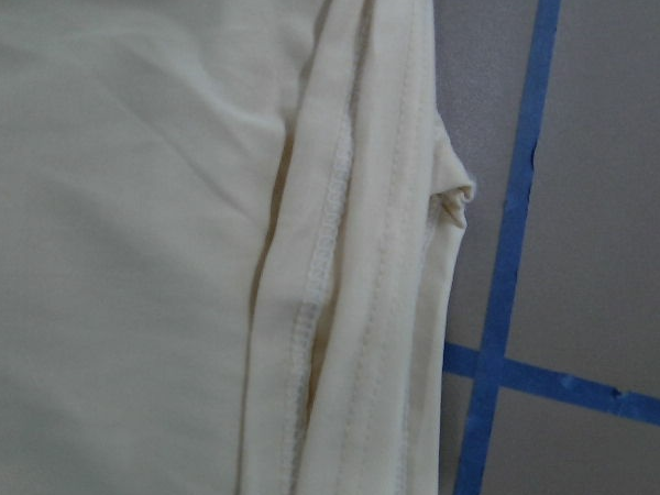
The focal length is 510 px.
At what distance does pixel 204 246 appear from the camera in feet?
0.511

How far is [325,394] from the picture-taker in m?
0.151

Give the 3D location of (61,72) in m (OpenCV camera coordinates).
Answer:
(-0.082, -0.054, 0.155)

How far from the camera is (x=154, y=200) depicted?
0.154 metres

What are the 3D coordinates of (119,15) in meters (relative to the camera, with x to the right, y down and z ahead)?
(-0.067, -0.074, 0.163)

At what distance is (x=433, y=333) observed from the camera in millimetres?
170

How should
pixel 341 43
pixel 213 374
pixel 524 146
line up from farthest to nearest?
pixel 524 146
pixel 341 43
pixel 213 374

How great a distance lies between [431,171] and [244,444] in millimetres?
104

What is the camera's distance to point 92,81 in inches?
6.19

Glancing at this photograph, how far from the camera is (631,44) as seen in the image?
216 mm

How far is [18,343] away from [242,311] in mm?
62

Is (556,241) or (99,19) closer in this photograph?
(99,19)

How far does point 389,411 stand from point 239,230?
0.073 meters

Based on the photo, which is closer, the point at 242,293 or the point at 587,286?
the point at 242,293

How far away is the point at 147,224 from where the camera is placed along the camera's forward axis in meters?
0.151

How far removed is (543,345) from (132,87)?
16.6 cm

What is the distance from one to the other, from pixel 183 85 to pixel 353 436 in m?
0.124

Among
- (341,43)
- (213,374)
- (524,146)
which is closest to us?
(213,374)

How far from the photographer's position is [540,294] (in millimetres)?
188

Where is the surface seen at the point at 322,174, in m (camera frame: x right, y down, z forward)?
(-0.002, -0.023, 0.162)

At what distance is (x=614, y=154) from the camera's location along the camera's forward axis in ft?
0.673

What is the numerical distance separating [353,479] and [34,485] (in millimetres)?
87

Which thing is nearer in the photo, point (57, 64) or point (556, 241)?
point (57, 64)
